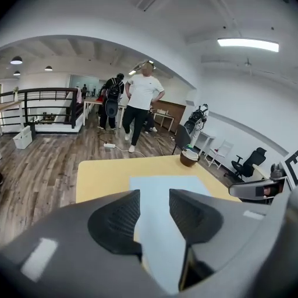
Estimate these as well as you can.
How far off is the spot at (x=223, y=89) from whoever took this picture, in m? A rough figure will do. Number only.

2.02

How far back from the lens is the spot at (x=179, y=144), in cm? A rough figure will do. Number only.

163

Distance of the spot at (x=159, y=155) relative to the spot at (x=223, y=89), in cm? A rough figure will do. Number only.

315

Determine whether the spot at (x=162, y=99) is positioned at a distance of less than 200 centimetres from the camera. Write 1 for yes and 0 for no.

0

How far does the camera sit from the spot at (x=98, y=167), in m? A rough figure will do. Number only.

0.28

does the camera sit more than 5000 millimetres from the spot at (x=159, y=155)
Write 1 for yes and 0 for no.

0

